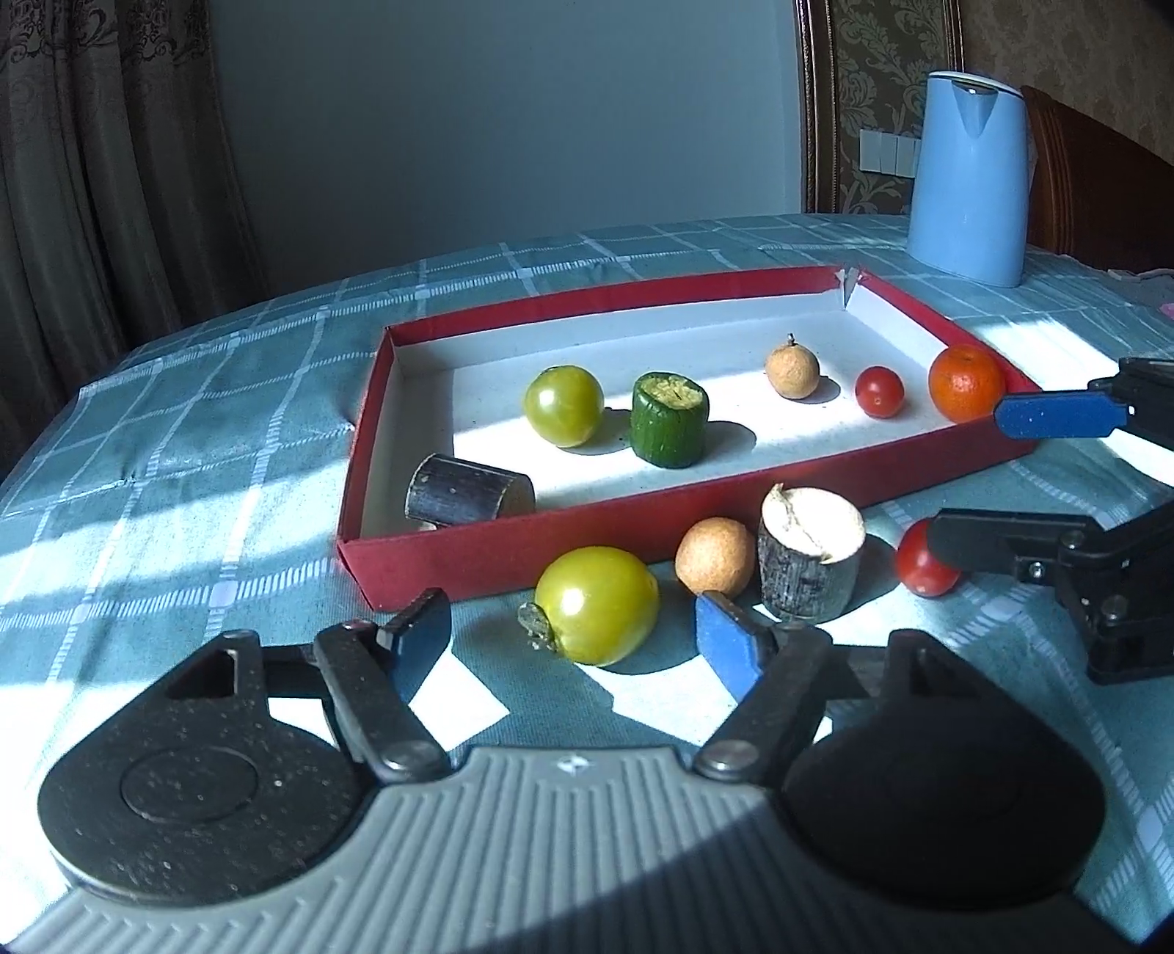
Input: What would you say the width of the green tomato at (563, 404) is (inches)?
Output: That'd be about 1.3 in.
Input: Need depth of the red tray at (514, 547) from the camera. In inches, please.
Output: About 6.3 in.
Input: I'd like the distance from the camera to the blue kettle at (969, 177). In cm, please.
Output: Approximately 39.4 cm.
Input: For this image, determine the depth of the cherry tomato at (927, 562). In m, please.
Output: 0.149 m from the camera.
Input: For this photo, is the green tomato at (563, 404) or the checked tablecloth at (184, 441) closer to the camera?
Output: The green tomato is closer.
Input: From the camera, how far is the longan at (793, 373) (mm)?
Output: Somewhere near 250 mm.
